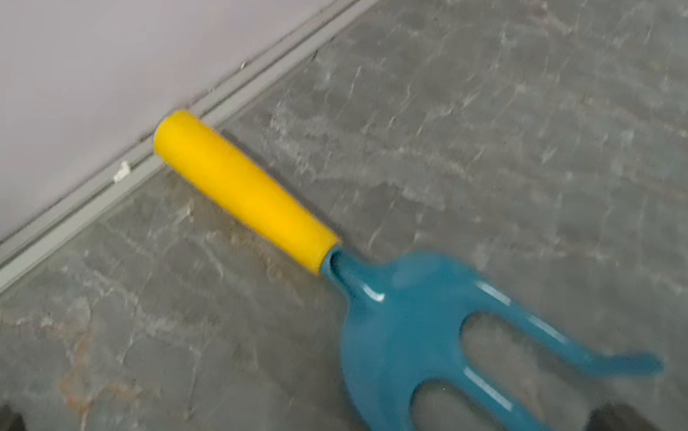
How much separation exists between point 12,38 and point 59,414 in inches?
5.99

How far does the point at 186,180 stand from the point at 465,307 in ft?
0.448

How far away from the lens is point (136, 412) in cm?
22.3

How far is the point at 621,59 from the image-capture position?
33.5 cm

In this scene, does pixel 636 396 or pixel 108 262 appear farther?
pixel 108 262

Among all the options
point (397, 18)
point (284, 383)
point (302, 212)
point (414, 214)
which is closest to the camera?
point (284, 383)

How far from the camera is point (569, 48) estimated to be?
1.116 feet

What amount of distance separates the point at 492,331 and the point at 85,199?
22.5 centimetres

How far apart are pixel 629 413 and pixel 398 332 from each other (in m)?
0.141

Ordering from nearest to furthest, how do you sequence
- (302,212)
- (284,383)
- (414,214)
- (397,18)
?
(284,383), (302,212), (414,214), (397,18)

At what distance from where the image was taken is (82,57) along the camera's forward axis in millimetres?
288

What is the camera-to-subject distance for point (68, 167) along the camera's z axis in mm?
321

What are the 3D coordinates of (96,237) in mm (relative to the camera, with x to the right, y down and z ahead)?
(-112, 9, 263)

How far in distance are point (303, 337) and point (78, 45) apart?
177 millimetres

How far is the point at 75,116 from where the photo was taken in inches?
12.03

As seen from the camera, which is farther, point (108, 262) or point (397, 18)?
point (397, 18)

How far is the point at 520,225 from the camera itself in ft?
0.891

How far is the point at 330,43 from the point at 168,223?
0.470 feet

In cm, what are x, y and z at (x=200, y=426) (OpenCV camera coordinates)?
(-5.2, 6.8, 22.1)

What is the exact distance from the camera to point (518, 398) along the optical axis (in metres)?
0.230

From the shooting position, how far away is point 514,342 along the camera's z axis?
242 mm

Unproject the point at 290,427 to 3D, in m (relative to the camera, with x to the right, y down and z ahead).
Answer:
(-0.020, 0.067, 0.222)

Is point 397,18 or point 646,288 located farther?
point 397,18
